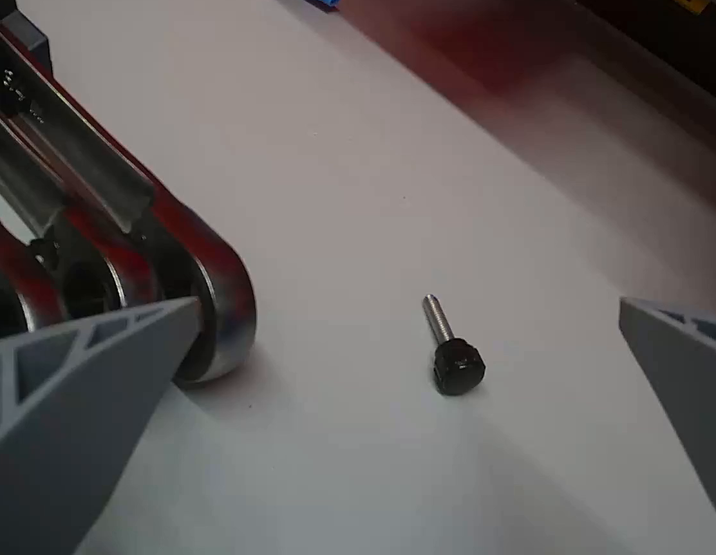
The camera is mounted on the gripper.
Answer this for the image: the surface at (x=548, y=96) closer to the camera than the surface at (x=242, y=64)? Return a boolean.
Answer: false
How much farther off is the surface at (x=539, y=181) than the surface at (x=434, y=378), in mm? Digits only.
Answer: 74
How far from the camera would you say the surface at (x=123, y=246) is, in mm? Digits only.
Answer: 143
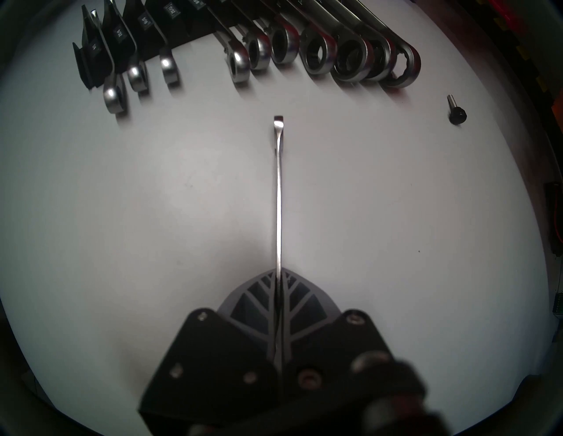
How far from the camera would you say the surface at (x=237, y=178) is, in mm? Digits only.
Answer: 125
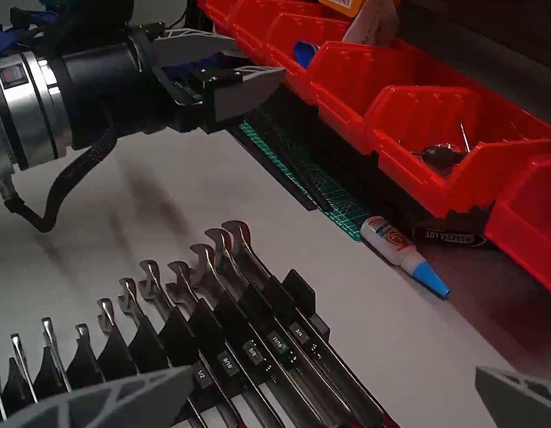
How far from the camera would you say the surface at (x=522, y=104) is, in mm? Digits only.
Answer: 429
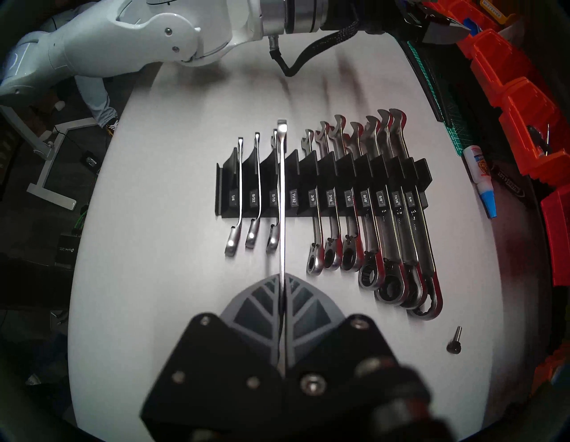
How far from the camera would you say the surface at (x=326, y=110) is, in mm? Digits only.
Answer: 273
